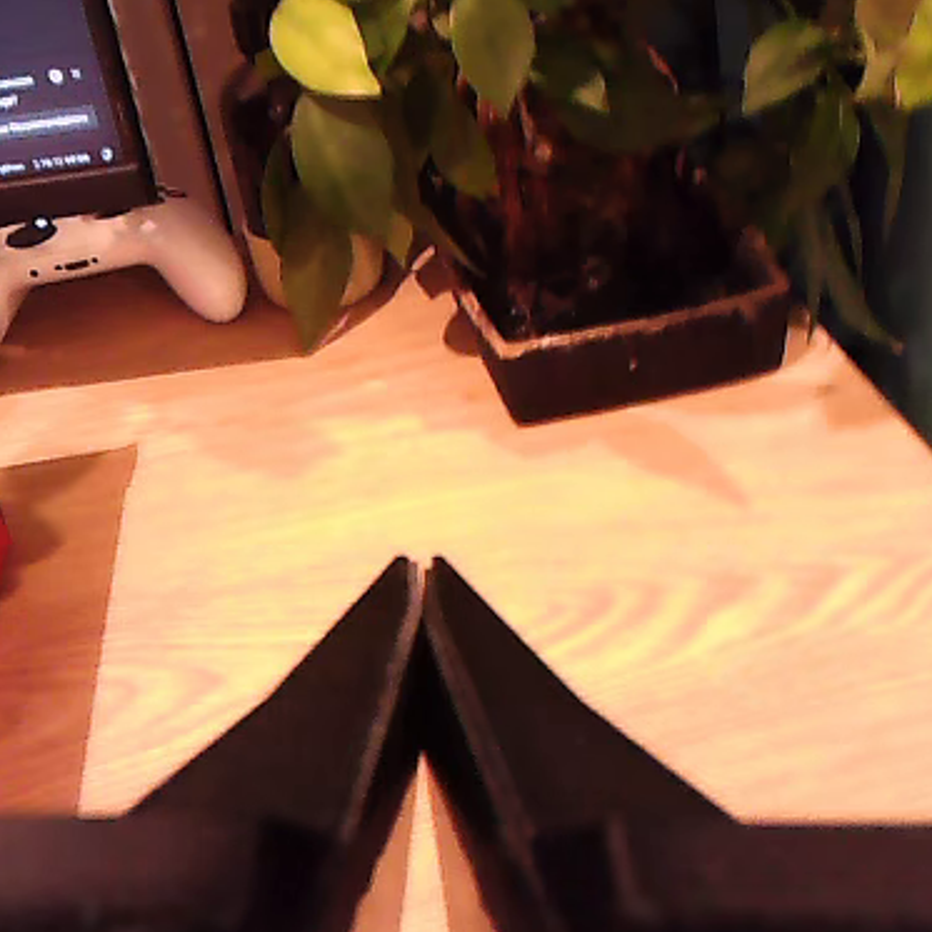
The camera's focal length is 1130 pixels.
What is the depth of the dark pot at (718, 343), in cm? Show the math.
Physical size: about 12.1 cm
Edge pixels: (480, 347), (787, 308)
Apparent size = sqrt((787 - 480)^2 + (347 - 308)^2) = 309 px
Distance from the camera = focal length * physical size / apparent size = 1130 * 12.1 / 309 = 44.2 cm
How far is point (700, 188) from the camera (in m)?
0.52
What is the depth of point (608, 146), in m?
0.43
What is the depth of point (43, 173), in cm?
42.2
